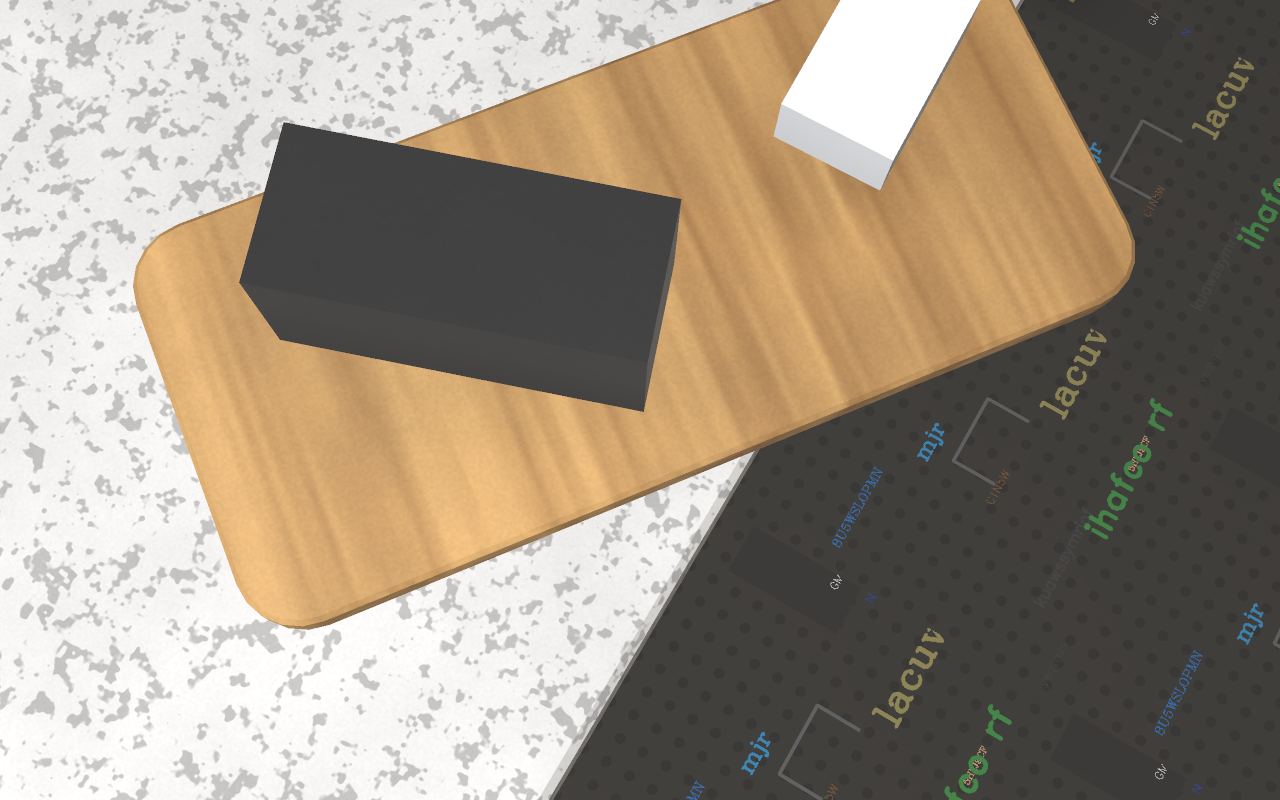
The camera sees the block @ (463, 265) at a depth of 0.27 m.
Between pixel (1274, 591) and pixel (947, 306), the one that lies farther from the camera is pixel (1274, 591).
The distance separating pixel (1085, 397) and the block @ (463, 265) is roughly 0.99 m.
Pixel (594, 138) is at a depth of 0.31 m.
